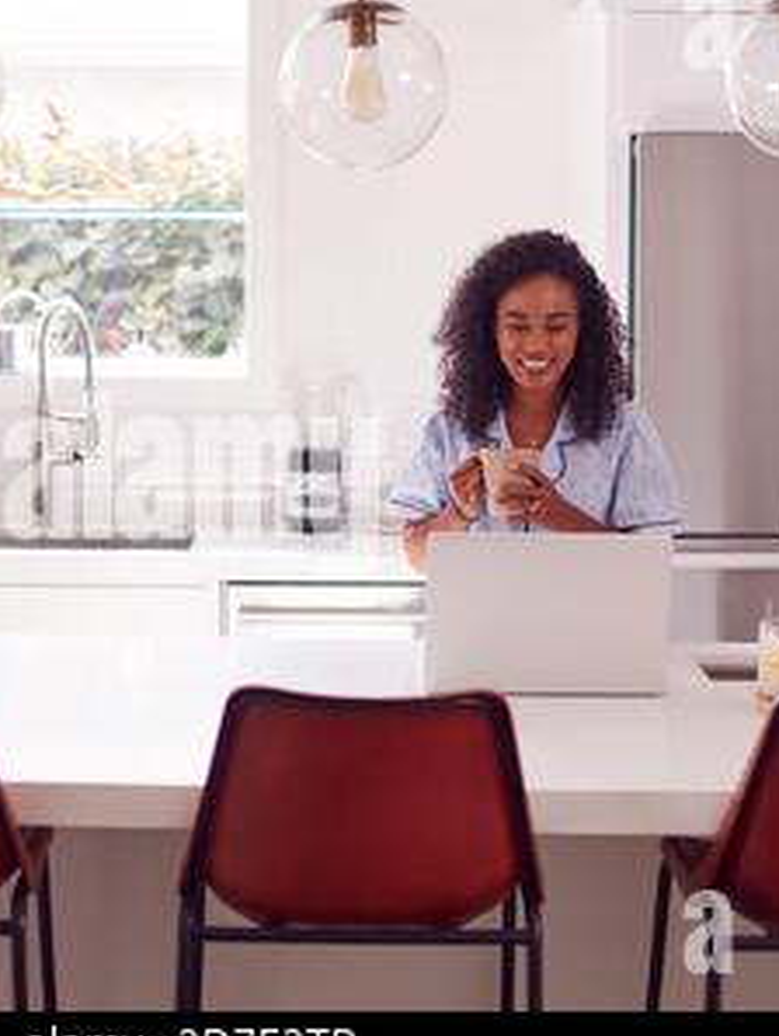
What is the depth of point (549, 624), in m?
2.836
